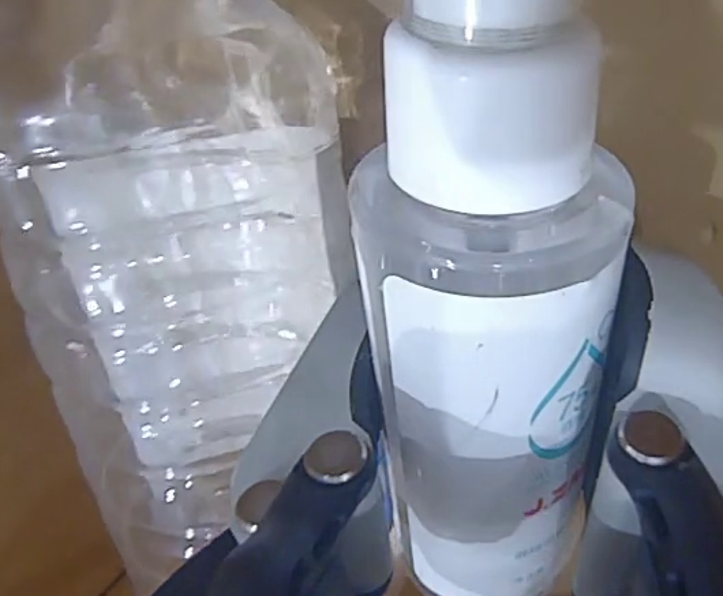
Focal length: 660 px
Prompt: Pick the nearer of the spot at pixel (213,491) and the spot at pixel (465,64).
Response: The spot at pixel (465,64)

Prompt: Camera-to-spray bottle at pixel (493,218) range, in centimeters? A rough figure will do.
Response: Roughly 8 centimeters

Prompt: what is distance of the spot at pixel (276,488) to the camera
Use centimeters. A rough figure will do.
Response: Roughly 9 centimeters

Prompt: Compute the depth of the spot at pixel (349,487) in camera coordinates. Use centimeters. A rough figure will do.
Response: Roughly 9 centimeters

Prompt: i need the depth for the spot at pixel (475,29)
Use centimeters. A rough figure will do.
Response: Roughly 7 centimeters

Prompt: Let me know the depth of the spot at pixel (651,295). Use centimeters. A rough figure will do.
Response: Roughly 10 centimeters

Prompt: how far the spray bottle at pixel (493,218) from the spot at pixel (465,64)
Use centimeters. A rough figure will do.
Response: Roughly 2 centimeters

